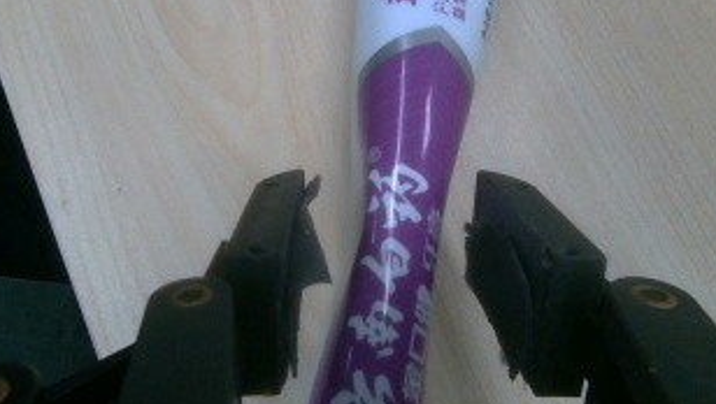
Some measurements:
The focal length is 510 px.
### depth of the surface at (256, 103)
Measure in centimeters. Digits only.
13.7

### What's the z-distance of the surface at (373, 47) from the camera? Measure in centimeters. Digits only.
11.0

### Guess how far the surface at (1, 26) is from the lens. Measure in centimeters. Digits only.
14.0

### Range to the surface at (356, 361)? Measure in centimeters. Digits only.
9.4

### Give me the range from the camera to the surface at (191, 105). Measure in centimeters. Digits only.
13.7

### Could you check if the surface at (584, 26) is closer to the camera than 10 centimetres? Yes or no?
No.

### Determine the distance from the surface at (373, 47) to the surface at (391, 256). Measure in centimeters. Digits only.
4.6

